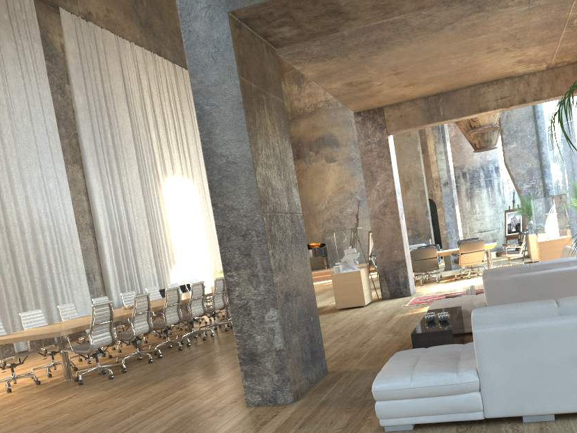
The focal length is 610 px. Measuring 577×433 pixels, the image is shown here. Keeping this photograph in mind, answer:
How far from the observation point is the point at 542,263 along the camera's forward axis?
6722 millimetres

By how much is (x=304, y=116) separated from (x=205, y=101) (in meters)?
22.3

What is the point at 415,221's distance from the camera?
1920 centimetres

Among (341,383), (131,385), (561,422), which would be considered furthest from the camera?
(131,385)

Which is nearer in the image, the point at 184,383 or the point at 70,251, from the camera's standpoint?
the point at 184,383

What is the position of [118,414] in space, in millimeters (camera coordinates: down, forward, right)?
(1897, 5755, -1637)

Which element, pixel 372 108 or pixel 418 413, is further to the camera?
pixel 372 108

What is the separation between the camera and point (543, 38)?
957cm

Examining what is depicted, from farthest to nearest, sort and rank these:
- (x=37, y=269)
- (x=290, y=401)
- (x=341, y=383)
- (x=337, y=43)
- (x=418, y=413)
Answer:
(x=37, y=269), (x=337, y=43), (x=341, y=383), (x=290, y=401), (x=418, y=413)

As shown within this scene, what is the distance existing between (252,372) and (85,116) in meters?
14.0

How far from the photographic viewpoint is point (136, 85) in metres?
20.4

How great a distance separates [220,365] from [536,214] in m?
52.4

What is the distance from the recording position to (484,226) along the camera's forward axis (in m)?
24.7

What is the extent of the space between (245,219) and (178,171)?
17.2m

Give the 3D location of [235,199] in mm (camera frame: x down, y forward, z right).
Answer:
(-137, 5238, -443)

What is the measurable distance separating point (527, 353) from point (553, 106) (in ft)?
159

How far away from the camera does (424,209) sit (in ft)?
62.7

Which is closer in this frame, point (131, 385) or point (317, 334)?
point (317, 334)

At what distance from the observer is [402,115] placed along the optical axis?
490 inches

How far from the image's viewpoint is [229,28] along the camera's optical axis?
17.2ft

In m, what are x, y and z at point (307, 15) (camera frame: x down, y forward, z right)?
(-1.71, 5.58, 0.17)

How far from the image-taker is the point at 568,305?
3.62 meters

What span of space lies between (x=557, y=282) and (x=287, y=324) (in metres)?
3.22
